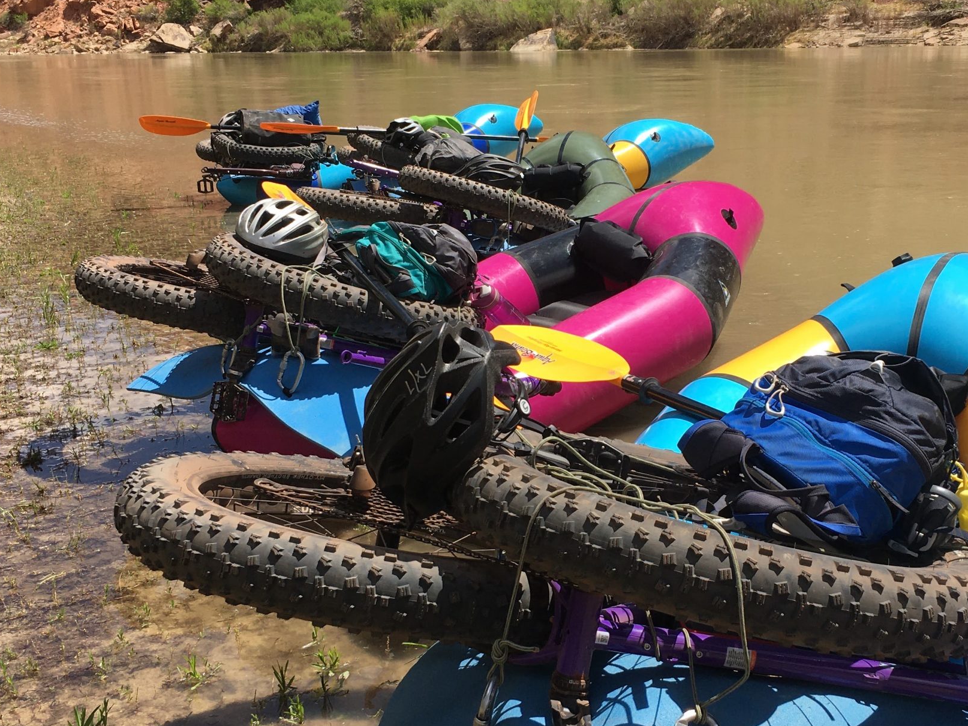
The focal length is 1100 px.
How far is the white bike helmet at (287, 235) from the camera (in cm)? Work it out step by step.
Edge pixels: (234, 230), (327, 230)
True size ≈ 34.9 cm
Size in pixels = 327 - 234 = 93 px
Distance from the camera = focal length × true size / size in pixels = 1100 × 34.9 / 93 = 412.8 cm
